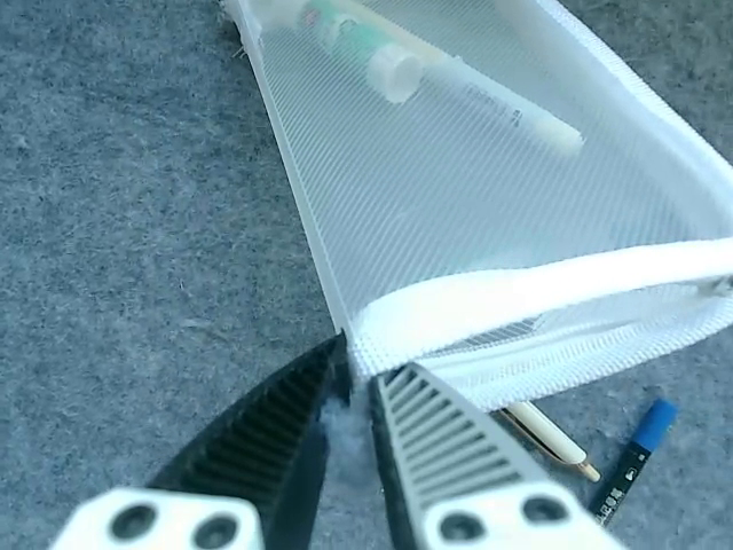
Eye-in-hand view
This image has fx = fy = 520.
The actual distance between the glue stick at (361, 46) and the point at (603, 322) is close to 0.160 m.
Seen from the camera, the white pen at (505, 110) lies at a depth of 0.217 m.
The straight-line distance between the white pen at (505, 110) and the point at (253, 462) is 0.180 m.
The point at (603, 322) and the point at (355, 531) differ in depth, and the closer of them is the point at (603, 322).
